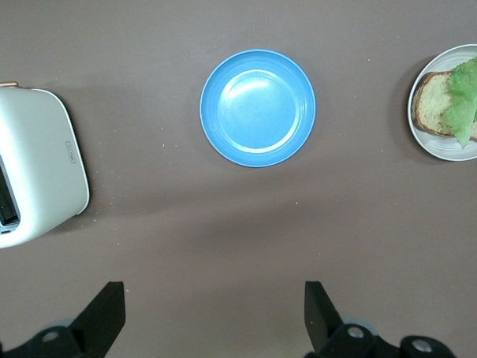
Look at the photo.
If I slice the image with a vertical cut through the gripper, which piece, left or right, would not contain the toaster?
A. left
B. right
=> B
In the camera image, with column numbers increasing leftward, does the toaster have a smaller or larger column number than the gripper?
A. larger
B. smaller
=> A
